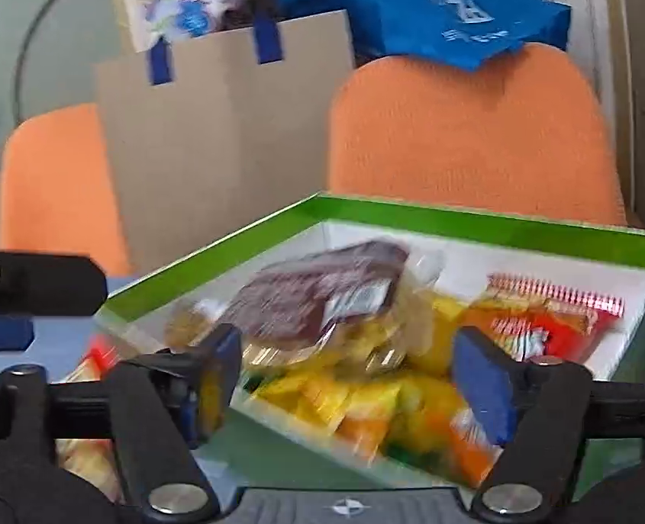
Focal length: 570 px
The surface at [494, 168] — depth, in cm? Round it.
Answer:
65
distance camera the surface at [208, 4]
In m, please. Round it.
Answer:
0.75
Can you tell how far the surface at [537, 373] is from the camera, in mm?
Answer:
93
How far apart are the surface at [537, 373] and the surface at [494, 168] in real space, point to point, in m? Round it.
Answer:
0.59
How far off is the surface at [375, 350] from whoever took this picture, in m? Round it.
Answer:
0.23
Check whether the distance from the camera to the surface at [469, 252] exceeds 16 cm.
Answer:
yes
